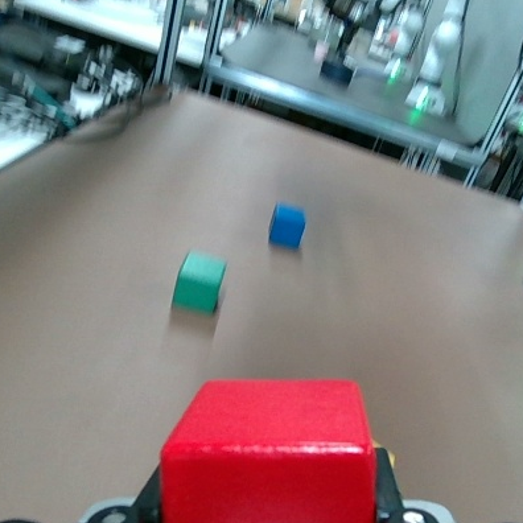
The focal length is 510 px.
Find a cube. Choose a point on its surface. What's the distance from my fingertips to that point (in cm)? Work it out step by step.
Where the fingertips would meet: at (277, 474), depth: about 16.4 cm
Cube: at (288, 218), depth: about 81.8 cm
Ahead = object depth - fingertip depth = 81.8 - 16.4 = 65.4 cm
Right of the fingertips: about -2.3 cm
Down from the fingertips: about -16.1 cm
Distance = sqrt(ahead^2 + right^2 + down^2) = sqrt(65.4^2 + (-2.3)^2 + (-16.1)^2) = 67.4 cm
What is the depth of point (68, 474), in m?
0.392
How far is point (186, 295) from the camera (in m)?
0.603
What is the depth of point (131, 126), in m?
1.108
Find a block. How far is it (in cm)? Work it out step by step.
Position in the image: (268, 460)
Edges: (163, 486), (374, 486)
Apparent span = 374 - 163 = 211 px
True span: about 4.8 cm
Depth = focal length * true span / apparent span = 510 * 4.8 / 211 = 11.6 cm
